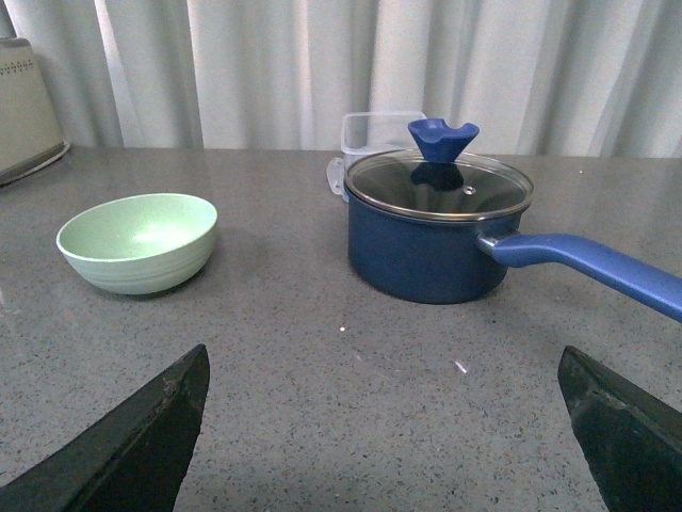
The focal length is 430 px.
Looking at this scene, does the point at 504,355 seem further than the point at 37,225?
No

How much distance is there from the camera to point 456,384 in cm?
29.4

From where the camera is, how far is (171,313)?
0.36 m

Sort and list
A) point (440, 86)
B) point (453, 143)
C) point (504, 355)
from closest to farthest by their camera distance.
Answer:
1. point (504, 355)
2. point (453, 143)
3. point (440, 86)

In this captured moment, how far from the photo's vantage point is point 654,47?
0.70 meters

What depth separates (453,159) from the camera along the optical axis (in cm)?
37.0

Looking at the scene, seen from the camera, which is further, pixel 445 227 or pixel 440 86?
pixel 440 86

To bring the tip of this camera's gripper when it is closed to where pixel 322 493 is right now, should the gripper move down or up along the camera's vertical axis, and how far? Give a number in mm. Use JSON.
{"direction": "down", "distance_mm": 103}

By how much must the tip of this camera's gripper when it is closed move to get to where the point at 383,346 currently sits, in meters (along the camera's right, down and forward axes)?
(0.024, 0.043, 0.228)

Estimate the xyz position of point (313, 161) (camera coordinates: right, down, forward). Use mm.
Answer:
(-47, -168, 719)

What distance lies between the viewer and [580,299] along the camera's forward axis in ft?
1.25

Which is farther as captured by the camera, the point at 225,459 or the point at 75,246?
the point at 75,246

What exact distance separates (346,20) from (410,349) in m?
0.57

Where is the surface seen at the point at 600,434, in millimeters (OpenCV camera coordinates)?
(53, 35, 86)

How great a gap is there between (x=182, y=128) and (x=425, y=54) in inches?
18.04

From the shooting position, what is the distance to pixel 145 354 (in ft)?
1.04

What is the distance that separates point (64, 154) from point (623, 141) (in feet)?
3.35

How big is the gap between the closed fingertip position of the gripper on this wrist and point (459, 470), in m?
0.18

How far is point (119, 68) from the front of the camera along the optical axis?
2.355ft

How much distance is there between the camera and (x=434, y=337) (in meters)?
0.34

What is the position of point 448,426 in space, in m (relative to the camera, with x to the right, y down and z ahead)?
(0.067, 0.103, 0.264)

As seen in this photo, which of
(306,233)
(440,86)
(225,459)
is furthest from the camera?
(440,86)

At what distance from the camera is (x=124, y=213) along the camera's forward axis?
0.43m

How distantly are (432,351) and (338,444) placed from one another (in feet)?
0.35

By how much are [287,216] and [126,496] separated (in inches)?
18.64

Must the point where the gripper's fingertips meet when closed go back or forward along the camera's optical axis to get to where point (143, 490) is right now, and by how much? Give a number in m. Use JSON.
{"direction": "back", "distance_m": 0.027}

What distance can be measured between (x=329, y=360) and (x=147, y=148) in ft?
2.12
